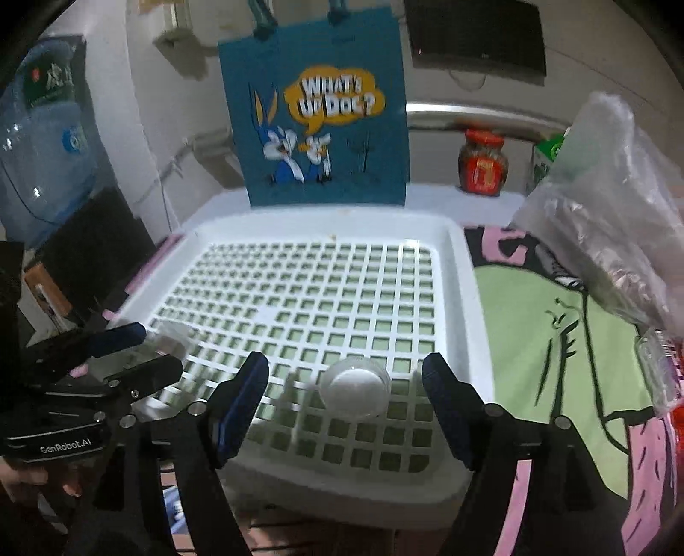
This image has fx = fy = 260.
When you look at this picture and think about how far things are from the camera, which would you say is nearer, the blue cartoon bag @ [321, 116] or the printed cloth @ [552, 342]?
printed cloth

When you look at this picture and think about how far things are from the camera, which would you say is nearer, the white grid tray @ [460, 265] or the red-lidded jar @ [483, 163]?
white grid tray

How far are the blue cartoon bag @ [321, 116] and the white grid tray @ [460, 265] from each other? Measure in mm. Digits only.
281

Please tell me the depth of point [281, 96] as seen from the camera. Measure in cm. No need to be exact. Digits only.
30

